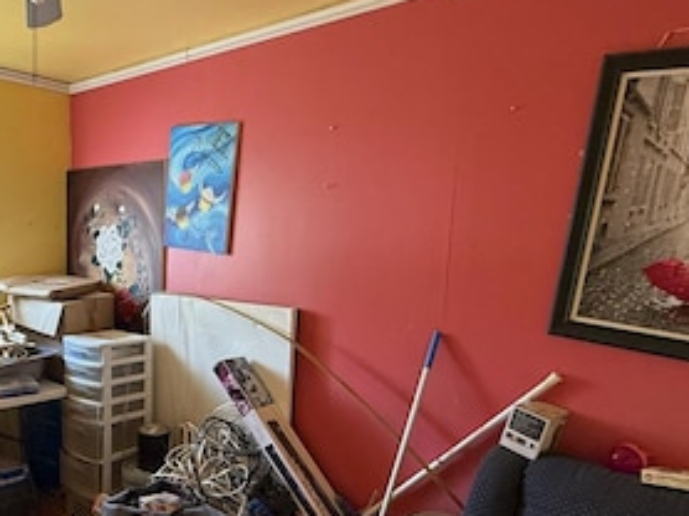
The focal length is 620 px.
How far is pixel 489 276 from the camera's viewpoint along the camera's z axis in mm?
2310

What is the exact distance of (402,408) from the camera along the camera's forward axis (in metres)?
2.46

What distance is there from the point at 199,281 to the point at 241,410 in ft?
2.57

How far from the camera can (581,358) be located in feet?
7.13

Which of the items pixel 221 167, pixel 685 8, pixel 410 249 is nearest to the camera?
pixel 685 8

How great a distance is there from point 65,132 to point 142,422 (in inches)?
71.4

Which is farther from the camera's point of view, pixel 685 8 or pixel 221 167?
pixel 221 167

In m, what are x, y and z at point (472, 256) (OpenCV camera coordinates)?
(0.39, 0.01, 2.34)

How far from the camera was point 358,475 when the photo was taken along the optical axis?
2550 millimetres

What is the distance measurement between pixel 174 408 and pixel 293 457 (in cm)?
87

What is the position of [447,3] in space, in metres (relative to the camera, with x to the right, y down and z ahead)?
(0.30, -0.85, 2.42)

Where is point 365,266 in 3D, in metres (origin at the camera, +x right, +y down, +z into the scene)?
(0.05, 0.05, 2.55)

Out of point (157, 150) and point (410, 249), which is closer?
point (410, 249)

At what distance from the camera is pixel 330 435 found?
8.58 ft

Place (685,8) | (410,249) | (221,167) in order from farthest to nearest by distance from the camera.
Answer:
(221,167), (410,249), (685,8)

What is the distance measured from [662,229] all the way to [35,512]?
9.07 ft

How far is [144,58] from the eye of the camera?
313 cm

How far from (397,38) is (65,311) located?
195 cm

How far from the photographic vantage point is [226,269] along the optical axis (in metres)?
2.91

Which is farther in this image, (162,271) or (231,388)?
(162,271)

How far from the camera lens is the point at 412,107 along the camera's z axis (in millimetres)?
2469

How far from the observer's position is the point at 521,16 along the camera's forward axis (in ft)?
7.52

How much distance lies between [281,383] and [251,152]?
1.04 m
